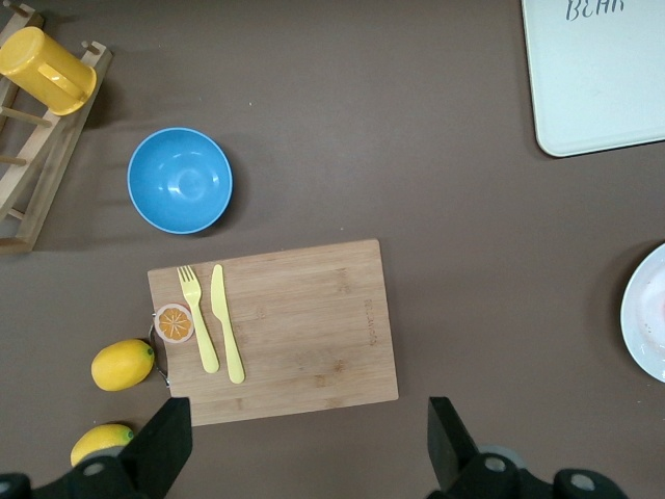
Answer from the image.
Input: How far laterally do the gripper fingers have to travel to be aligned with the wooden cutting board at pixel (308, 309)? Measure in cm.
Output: left: 3.0
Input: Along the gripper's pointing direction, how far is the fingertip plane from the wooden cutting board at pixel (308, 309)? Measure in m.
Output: 0.402
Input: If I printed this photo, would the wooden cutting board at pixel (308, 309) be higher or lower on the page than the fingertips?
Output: higher
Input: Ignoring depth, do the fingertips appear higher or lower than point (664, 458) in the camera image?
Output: higher
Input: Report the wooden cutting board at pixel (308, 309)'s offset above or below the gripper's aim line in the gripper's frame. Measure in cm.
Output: down: 5.1
